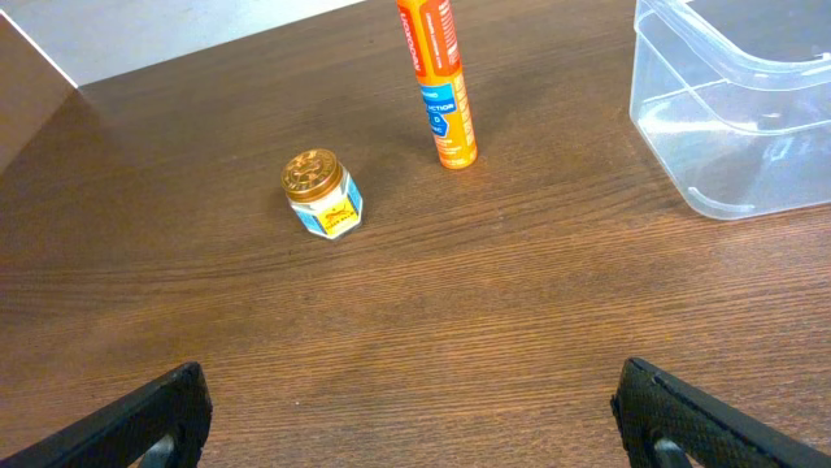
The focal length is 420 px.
What lateral direction in this image must the small jar travel to become aligned with the gripper? right
Work out the camera-relative left/right, up/down and forward/back move that takes the container at (439,50) to the spot where the small jar at (318,183) is. In cm, please. Roughly is fine. left 7 cm, then down 7 cm, then forward 3 cm
